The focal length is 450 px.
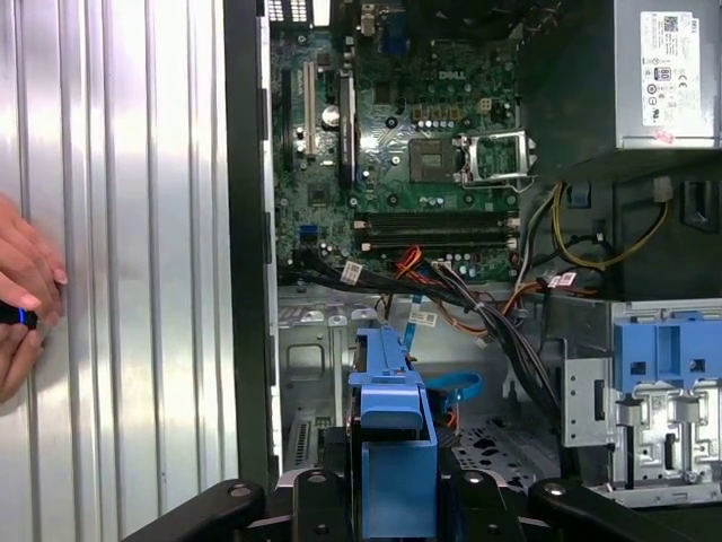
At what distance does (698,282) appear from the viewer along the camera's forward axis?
35.0 cm

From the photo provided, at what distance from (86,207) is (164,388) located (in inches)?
7.60

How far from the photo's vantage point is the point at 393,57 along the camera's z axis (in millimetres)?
431

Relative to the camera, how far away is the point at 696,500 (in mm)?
309

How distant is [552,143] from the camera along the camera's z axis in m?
0.389

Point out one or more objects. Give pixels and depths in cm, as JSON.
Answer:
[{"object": "carrier", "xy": [389, 418], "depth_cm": 12.2}]

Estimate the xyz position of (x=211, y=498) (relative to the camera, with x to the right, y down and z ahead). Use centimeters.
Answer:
(-3.4, 5.1, 10.2)

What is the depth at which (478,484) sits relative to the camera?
10.9 centimetres

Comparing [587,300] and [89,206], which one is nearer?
[587,300]

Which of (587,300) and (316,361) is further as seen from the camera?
(316,361)

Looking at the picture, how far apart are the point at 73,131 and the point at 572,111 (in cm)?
45.2

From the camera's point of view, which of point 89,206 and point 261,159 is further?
point 89,206

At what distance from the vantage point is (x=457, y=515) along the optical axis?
0.334 ft

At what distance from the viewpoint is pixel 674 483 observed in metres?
0.310

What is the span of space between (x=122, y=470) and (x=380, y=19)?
0.497 meters

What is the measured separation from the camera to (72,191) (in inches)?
16.92

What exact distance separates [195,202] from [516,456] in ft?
1.234

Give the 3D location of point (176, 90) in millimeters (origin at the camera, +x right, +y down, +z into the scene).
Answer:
(-178, -181, 435)
